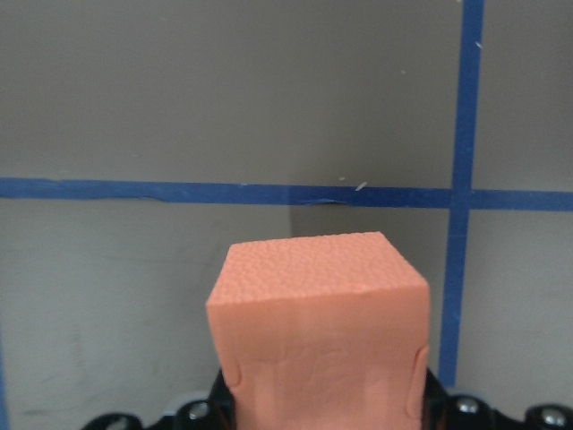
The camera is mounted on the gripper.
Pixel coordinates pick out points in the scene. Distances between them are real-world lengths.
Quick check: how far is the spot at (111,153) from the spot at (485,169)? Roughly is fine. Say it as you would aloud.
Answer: Nineteen centimetres.
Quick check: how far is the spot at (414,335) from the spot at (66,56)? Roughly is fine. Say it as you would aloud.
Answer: Twenty centimetres.
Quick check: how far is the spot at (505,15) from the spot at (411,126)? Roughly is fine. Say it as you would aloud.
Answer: Seven centimetres.
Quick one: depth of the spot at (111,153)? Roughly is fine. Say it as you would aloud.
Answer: Twenty-one centimetres.
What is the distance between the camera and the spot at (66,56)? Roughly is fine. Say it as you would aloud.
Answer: Twenty centimetres.
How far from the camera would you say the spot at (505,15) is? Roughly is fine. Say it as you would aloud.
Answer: Twenty centimetres.
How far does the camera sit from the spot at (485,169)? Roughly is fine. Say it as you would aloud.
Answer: Twenty-two centimetres.
